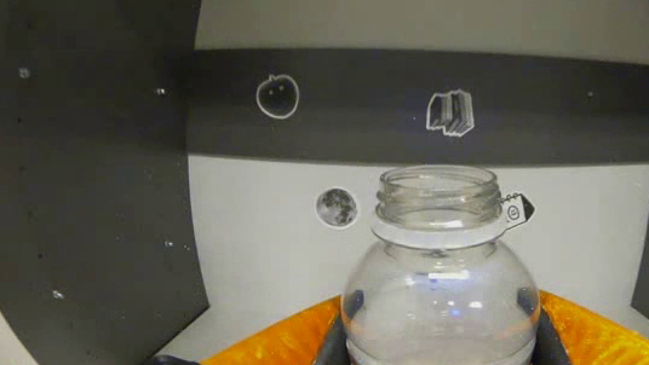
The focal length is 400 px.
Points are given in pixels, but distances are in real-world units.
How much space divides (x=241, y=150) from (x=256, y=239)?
97 millimetres

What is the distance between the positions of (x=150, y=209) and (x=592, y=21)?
45.7 centimetres

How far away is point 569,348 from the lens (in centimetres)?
9.1

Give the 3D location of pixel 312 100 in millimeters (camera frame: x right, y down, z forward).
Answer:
(-12, -80, 335)

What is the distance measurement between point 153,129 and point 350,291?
269 mm

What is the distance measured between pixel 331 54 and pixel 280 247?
8.14 inches

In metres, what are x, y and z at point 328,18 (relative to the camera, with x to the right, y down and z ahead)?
(-0.003, -0.163, 0.318)

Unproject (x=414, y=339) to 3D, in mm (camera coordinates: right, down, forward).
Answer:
(22, 52, 102)

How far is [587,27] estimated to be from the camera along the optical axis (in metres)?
0.272

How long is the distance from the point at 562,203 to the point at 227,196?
1.046 feet

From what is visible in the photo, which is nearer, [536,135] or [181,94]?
[536,135]

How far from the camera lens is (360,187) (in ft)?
1.124

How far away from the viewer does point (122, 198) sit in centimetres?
28.5

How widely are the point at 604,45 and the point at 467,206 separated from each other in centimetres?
31.7

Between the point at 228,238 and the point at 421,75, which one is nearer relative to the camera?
the point at 421,75

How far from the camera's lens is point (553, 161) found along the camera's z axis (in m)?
0.305

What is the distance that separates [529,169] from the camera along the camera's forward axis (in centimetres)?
31.1

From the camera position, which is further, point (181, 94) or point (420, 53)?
point (181, 94)

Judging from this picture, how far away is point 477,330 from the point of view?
0.098m

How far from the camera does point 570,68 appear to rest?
0.284m

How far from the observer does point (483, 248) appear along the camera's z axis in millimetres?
106
